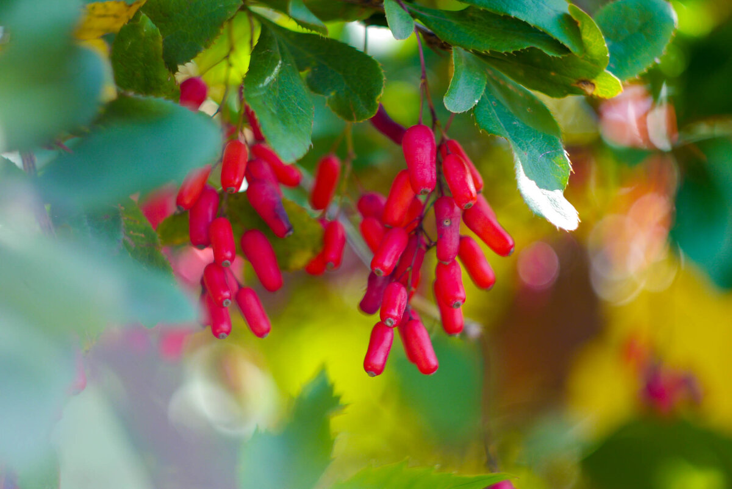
In the real world, how wide is the elongated red fruit near [421, 158] (inches)? Answer in JSON. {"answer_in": 0.2}
In the real world, how wide is the cluster of red berries near [412, 243] (inches)? Answer in JSON. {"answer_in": 1.0}
What is the longest dimension of the elongated red fruit near [421, 158] (inches)? Answer in JSON. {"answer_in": 0.4}
The elongated red fruit near [421, 158] and the green leaf near [132, 152]: which is further from the camera? Answer in JSON. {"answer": "elongated red fruit"}
Along the viewing direction, how far away is the cluster of red berries near [412, 243] (inches)? Answer in JSON. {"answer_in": 5.8}
